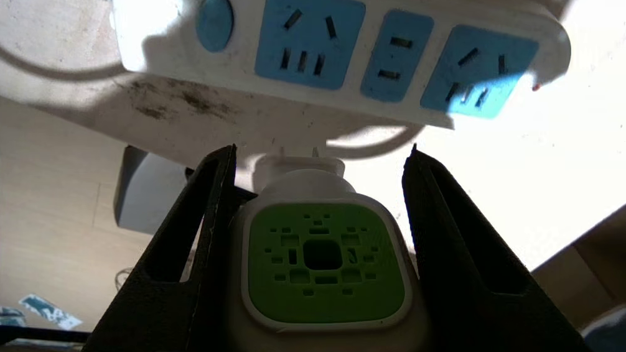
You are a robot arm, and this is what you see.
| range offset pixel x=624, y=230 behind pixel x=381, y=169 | 1.055 metres |
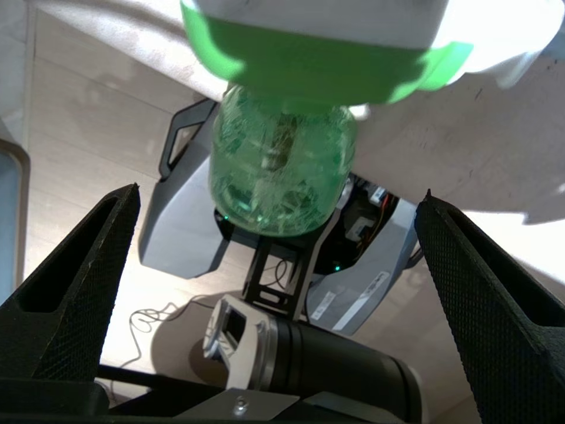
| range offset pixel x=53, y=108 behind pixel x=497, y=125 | 0.815 metres |
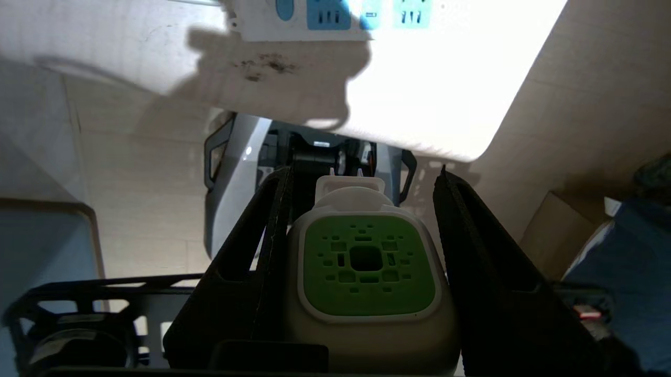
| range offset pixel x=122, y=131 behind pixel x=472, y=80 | 0.739 metres |
